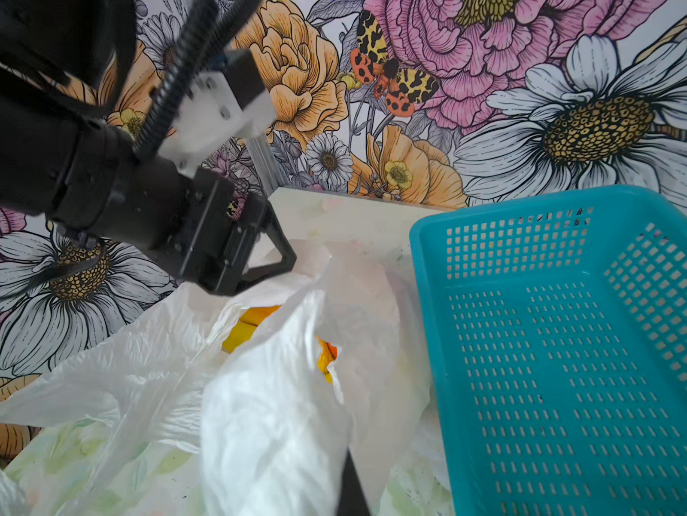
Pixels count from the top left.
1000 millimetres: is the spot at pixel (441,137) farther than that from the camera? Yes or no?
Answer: No
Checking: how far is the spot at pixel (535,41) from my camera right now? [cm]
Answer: Looks like 38.0 centimetres.
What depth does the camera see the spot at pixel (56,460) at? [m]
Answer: Approximately 0.384 metres.
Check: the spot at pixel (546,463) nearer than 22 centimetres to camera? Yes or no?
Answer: No
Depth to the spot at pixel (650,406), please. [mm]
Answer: 297 millimetres or so.
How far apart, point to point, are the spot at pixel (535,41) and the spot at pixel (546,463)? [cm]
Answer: I'd say 44.1 centimetres.
